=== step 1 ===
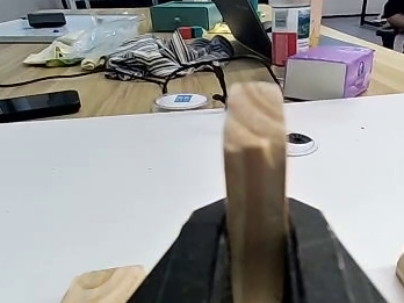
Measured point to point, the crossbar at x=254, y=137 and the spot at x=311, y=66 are 42 cm apart.
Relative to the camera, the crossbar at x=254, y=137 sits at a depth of 7 cm.
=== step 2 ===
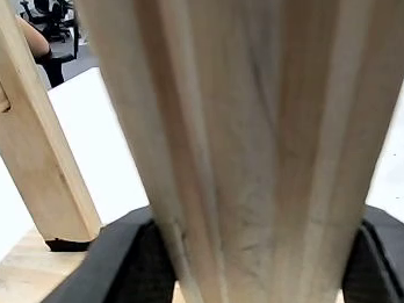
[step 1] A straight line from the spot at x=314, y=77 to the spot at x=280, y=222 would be 41 cm long.
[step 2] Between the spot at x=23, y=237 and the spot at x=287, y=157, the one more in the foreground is the spot at x=287, y=157.
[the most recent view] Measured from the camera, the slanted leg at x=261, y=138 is 6 cm away.
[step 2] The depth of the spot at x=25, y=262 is 26 cm.
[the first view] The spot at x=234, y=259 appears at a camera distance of 7 cm.
